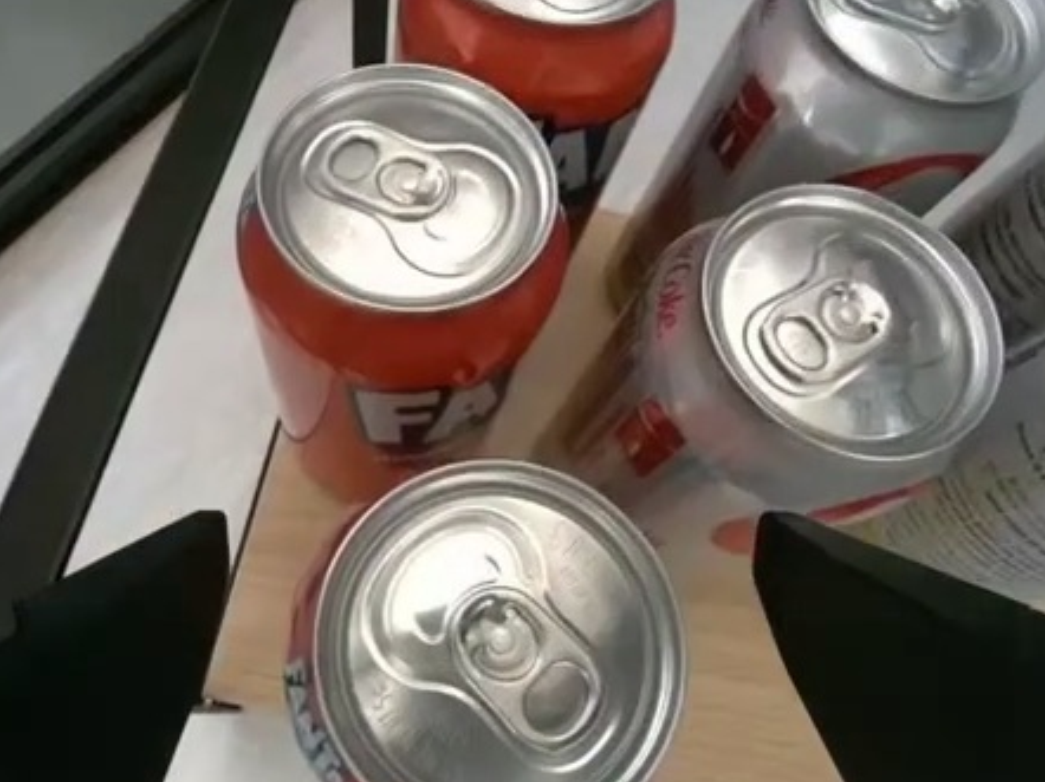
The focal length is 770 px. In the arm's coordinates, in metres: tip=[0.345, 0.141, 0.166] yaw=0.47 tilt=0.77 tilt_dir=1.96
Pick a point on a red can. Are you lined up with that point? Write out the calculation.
Red can: at (485, 639)
Spot straight below the gripper: (480, 552)
Error right in the picture ≈ 0.002 m
Error up in the picture ≈ -0.012 m
Picture right, in the arm's axes = (cos(yaw), sin(yaw)) = (cos(0.47), sin(0.47)) = (0.892, 0.453)
Picture up, in the arm's axes = (-sin(yaw), cos(yaw)) = (-0.453, 0.892)
Move = error right × picture right + error up × picture up = 0.002 × (0.892, 0.453) + (-0.012) × (-0.453, 0.892) = (0.007, -0.010) m
Goal = tip + move = (0.345, 0.141) + (0.007, -0.010) = (0.352, 0.131) m
Distance to move = √(0.007² + (-0.010)²) = 0.012 m
Lined up (within 0.02 m)? 0.012 < 0.02, so yes
